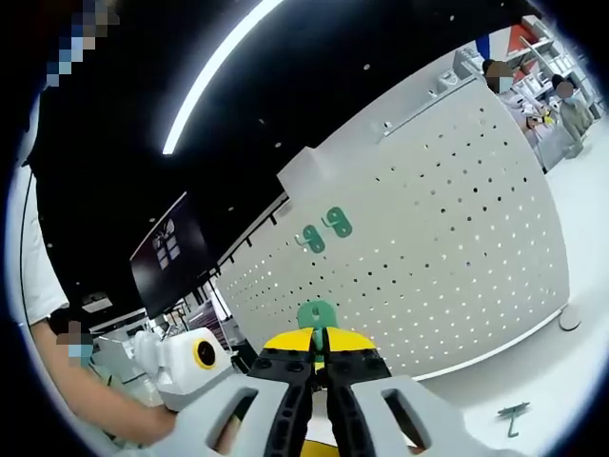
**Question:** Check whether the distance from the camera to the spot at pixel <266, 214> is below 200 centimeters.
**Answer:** no

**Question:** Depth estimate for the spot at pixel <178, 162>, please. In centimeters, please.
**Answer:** Somewhere near 208.0 centimeters.

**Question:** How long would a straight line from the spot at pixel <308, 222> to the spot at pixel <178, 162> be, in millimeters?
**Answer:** The distance is about 2691 millimeters.

